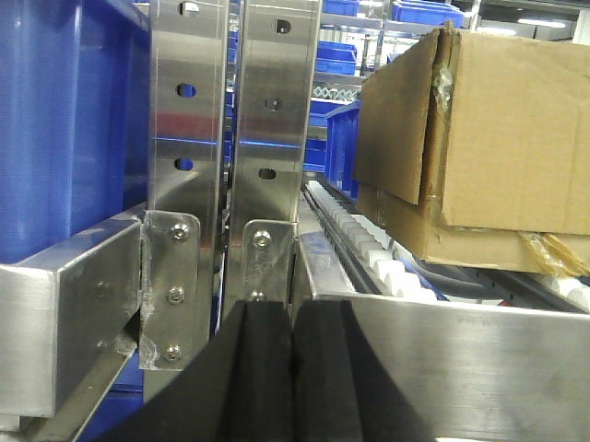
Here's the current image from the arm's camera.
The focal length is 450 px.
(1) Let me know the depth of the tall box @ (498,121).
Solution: It's 37.7 cm away.
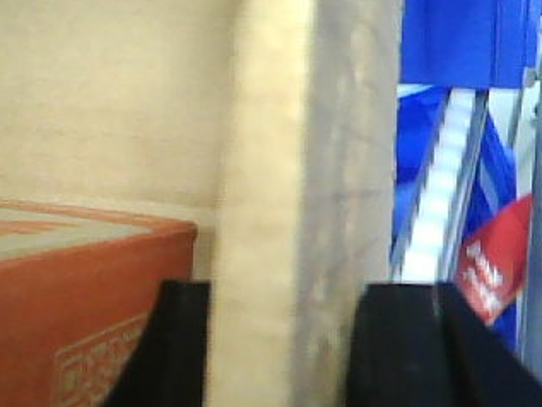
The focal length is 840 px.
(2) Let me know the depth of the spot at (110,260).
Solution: It's 21.6 cm away.
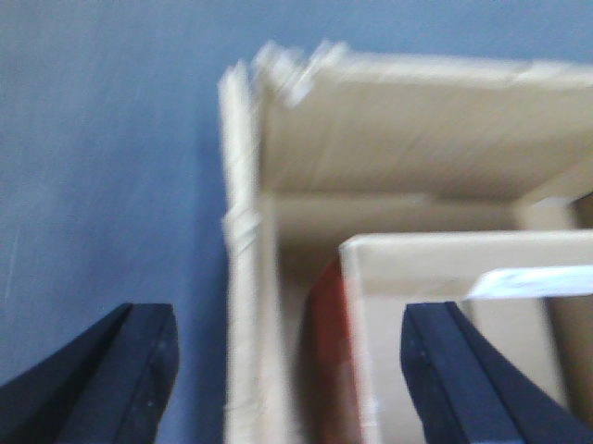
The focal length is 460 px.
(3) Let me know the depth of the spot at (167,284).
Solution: It's 38.1 cm away.
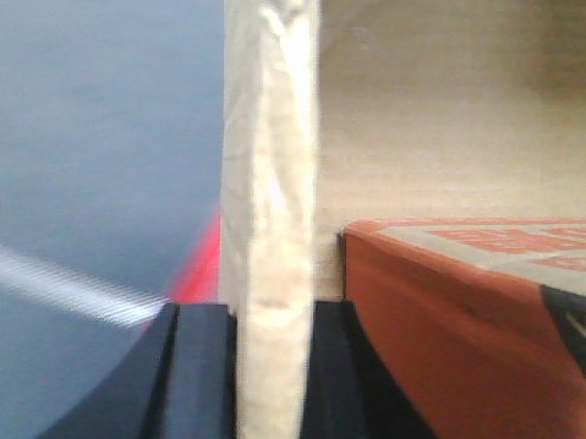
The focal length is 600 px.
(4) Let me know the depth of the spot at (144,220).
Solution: It's 61.7 cm away.
